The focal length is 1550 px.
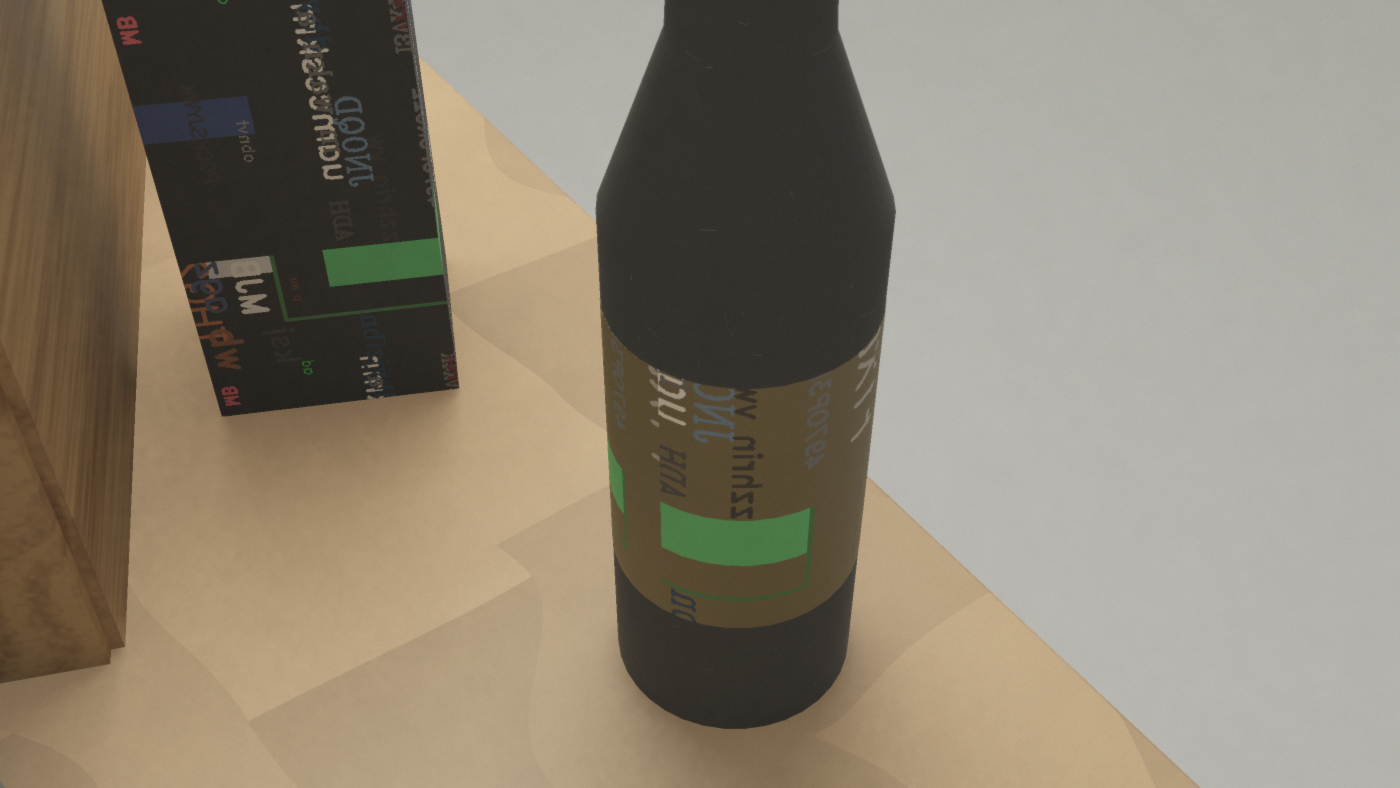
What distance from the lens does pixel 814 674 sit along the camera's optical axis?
38.0cm

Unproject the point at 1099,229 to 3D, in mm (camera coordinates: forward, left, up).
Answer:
(1631, -419, 173)

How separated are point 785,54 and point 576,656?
18.7 centimetres

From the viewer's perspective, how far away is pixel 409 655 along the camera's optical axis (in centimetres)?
40.0

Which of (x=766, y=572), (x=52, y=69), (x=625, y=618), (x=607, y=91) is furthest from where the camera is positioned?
(x=607, y=91)

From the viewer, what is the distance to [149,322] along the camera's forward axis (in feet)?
1.624

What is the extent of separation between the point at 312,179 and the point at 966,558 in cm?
96.6

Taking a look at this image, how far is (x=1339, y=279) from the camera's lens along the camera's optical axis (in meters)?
1.572

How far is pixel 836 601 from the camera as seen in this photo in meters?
0.368

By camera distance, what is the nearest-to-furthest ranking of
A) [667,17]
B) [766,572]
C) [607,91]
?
[667,17], [766,572], [607,91]

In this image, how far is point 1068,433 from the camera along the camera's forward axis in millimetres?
1409

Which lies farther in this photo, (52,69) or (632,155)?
(52,69)

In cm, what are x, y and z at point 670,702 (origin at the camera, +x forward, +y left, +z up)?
(38.4, 0.7, -7.6)

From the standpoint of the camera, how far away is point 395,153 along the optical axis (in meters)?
0.412

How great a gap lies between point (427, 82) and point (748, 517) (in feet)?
1.071

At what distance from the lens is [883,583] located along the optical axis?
0.418m

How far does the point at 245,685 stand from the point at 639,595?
108 millimetres

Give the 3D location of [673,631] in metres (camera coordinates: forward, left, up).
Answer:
(0.364, 0.006, -0.056)

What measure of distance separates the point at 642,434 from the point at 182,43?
0.517ft

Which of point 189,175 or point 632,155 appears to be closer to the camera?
point 632,155

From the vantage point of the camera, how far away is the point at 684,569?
0.346 meters

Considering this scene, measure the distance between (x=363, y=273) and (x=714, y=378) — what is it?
0.167m
